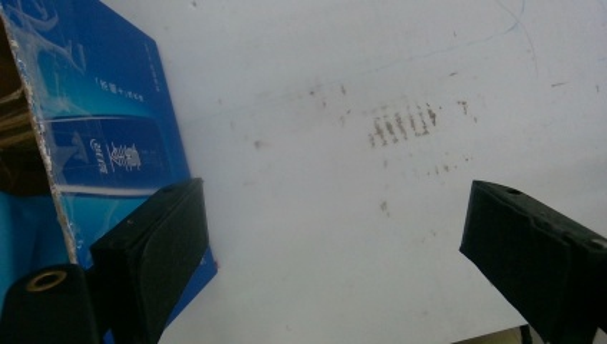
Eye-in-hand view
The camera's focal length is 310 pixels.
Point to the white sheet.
(x=344, y=215)
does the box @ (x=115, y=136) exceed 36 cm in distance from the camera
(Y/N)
N
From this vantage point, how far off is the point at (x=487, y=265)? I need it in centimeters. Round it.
9 cm
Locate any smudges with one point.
(x=401, y=125)
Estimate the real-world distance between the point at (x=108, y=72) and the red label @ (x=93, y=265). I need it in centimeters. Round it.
I can't spot any red label.
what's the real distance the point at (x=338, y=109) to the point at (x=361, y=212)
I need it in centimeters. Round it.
11 cm
